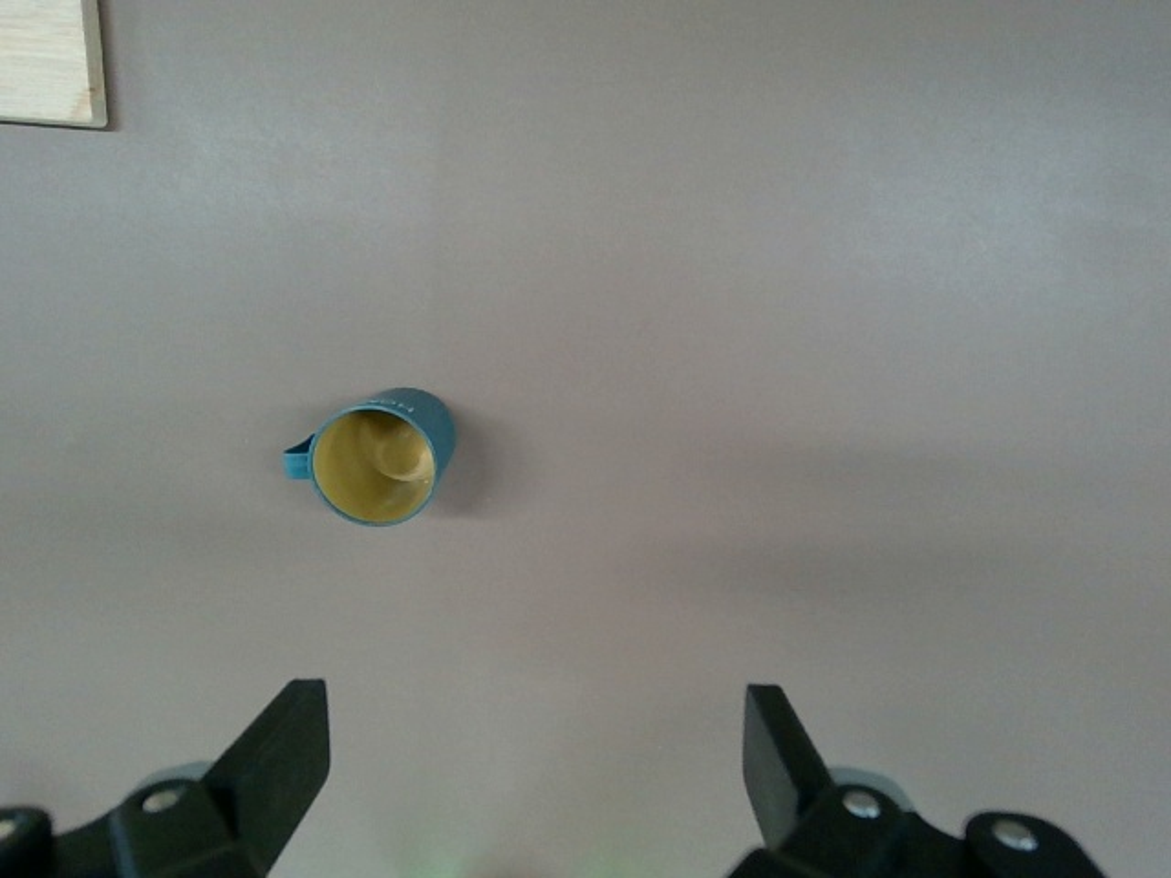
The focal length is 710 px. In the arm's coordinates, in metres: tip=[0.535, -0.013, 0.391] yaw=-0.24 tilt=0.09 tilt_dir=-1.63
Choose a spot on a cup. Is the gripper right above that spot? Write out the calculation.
Cup: at (376, 458)
Going straight down, the gripper lands at: (562, 418)
Offset right in the image ≈ -0.143 m
Offset up in the image ≈ -0.028 m
Image right, in the arm's axes = (cos(yaw), sin(yaw)) = (cos(-0.24), sin(-0.24)) = (0.971, -0.238)
Image up, in the arm's axes = (-sin(yaw), cos(yaw)) = (0.238, 0.971)
Move = offset right × image right + offset up × image up = -0.143 × (0.971, -0.238) + (-0.028) × (0.238, 0.971) = (-0.146, 0.007) m
Target = tip + move = (0.535, -0.013) + (-0.146, 0.007) = (0.389, -0.006) m
Length of the move = √((-0.146)² + 0.007²) = 0.146 m
Lined up (within 0.02 m)? 0.146 ≥ 0.02, so no
